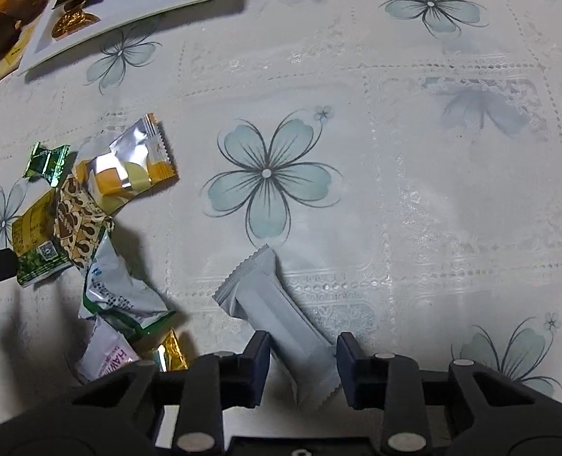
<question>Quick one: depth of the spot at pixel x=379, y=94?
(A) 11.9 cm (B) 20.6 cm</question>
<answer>(B) 20.6 cm</answer>
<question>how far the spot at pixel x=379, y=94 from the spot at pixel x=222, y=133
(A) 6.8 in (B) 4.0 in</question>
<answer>(B) 4.0 in</answer>
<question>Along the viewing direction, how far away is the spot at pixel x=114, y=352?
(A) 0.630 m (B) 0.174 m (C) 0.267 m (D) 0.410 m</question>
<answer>(B) 0.174 m</answer>
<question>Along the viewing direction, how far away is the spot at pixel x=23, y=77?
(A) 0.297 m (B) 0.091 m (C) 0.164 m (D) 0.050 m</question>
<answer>(A) 0.297 m</answer>
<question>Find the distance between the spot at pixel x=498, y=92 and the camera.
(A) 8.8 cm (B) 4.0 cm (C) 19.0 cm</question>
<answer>(C) 19.0 cm</answer>
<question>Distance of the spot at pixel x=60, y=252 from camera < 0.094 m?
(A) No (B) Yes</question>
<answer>(A) No</answer>
